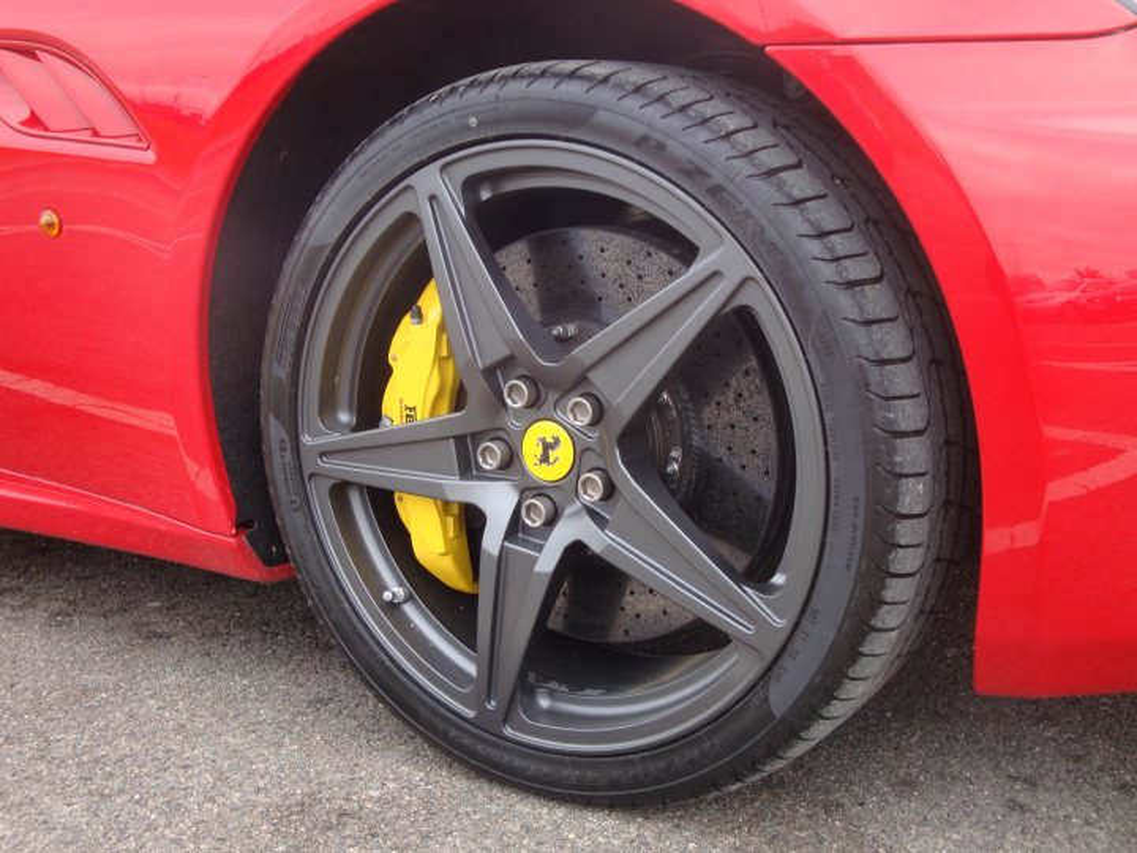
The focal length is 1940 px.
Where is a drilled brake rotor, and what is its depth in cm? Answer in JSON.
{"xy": [676, 428], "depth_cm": 183.0}
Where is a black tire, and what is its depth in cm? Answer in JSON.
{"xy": [831, 334], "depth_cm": 158.1}
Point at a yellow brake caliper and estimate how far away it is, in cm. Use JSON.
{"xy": [420, 403], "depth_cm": 188.8}
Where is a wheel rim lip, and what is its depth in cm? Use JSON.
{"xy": [460, 657], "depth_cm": 188.6}
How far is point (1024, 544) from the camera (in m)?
1.556
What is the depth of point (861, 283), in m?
1.583
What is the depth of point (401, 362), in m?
1.903
